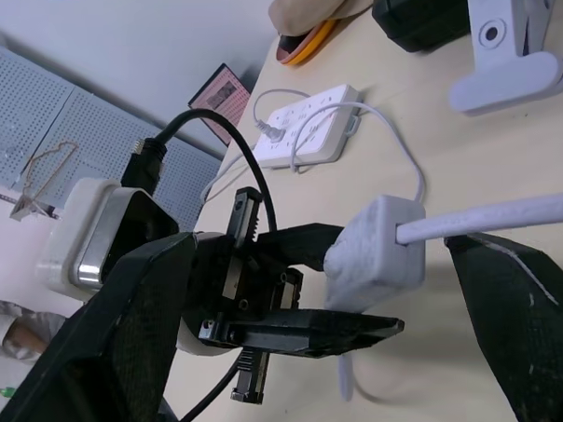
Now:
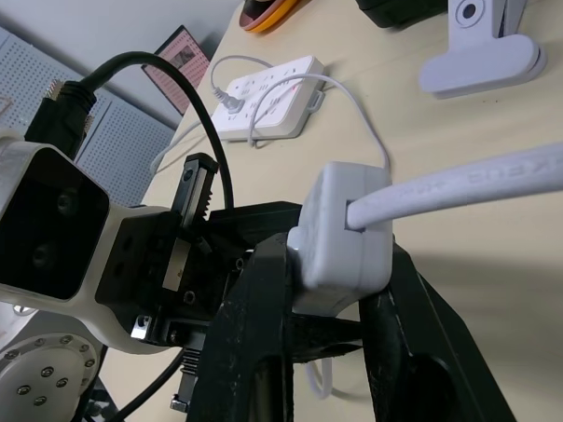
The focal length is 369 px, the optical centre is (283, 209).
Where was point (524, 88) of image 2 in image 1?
[552, 101]
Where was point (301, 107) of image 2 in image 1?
[338, 133]
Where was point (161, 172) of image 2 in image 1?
[211, 201]
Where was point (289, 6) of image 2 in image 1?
[321, 39]
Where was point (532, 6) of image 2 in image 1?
[556, 21]
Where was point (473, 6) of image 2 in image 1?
[494, 29]
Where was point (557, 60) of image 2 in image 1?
out of view
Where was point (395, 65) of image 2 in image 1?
[425, 87]
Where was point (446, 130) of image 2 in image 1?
[478, 146]
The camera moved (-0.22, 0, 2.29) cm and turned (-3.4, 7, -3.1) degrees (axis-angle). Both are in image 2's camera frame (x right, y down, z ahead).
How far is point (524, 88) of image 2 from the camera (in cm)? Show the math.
In image 1: (552, 101)
Lens distortion: small
With the camera's turn undone = (552, 101) rotated by (3.4, -7, 3.1) degrees = (498, 99)
Shift in x = 498 - 524 = -26 px
Pixels from centre = 498 - 283 = 215 px
Depth = (focal length * move right - pixels from centre * move ahead) / shift = (369 * (-0.22) - 215 * 2.29) / (-26) = (-81.18 - 492.35) / (-26) = -573.53 / (-26) = 22.1 cm
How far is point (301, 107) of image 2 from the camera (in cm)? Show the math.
In image 1: (338, 133)
Lens distortion: small
With the camera's turn undone = (338, 133) rotated by (3.4, -7, 3.1) degrees = (298, 113)
Shift in y = 113 - 107 = 6 px, too small to triangulate
Estimated depth ≈ 38.4 cm
